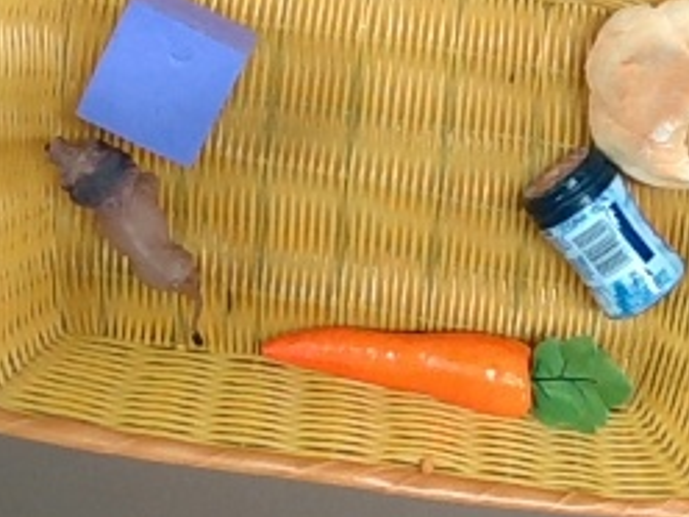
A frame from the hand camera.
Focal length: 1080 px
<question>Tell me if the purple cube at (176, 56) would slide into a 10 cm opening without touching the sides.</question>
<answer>Yes</answer>
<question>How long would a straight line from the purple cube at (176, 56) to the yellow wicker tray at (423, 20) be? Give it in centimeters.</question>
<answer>13.0 cm</answer>
